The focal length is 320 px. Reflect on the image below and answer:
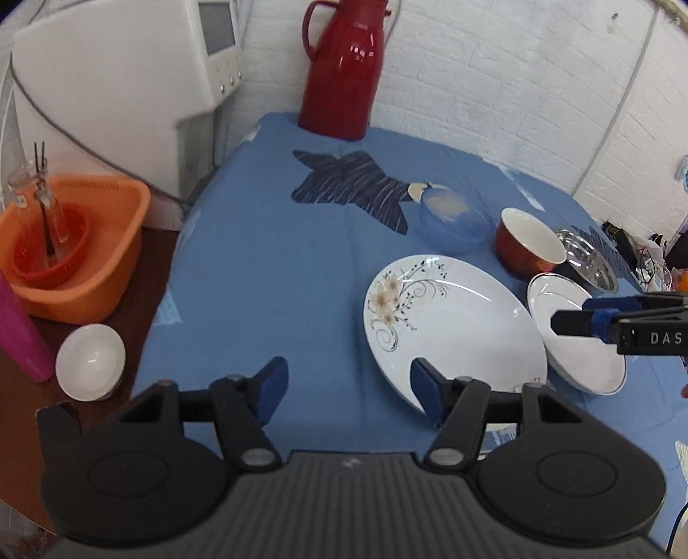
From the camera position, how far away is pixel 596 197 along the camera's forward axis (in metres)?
0.805

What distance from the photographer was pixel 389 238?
37.1 cm

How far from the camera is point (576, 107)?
595 mm

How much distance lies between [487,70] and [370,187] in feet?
1.479

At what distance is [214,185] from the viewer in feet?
1.217

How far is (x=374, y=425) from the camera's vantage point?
8.50 inches

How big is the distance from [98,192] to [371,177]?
0.488 meters

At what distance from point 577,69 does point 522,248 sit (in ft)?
2.081

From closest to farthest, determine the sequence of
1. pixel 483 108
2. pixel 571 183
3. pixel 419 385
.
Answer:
1. pixel 419 385
2. pixel 483 108
3. pixel 571 183

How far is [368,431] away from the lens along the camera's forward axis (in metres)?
0.212

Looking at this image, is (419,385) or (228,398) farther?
(419,385)

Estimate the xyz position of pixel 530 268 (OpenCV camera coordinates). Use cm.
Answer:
(21.8, -2.1, 35.6)

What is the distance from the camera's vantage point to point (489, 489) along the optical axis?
0.047 meters

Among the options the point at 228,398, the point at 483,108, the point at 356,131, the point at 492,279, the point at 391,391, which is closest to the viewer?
the point at 228,398

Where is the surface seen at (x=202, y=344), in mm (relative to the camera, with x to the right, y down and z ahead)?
(-116, 45, 224)

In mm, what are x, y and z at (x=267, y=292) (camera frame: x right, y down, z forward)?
(-76, 6, 274)

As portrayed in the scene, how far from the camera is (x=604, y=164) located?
0.710 metres

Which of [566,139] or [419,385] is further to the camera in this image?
[566,139]

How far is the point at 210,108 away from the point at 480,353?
1.573 ft

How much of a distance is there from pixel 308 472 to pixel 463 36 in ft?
2.478

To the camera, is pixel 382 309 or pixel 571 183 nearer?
pixel 382 309

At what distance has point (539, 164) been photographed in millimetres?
733

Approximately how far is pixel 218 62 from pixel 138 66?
0.431ft
